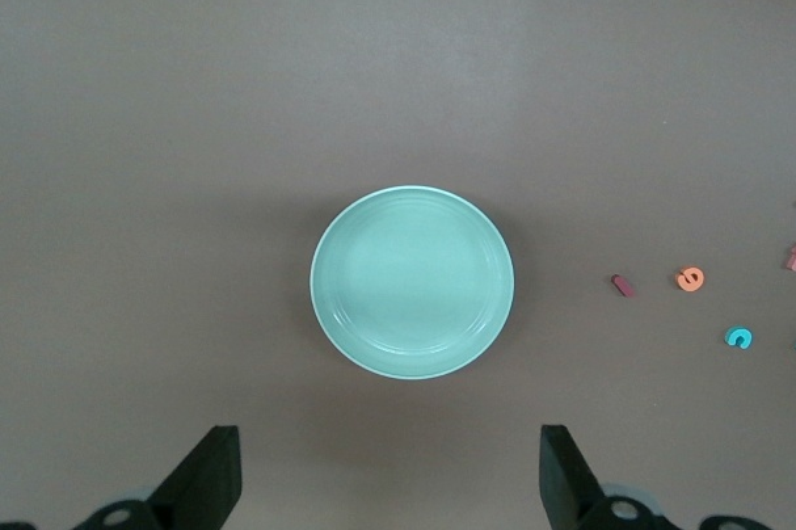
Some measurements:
Question: If we only count the gripper's forward direction, how far is the green plate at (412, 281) from the fingertips?
Answer: 35.4 cm.

Question: If the jaws kept going straight ahead, would they pass within 2 cm of the green plate?
Answer: Yes.

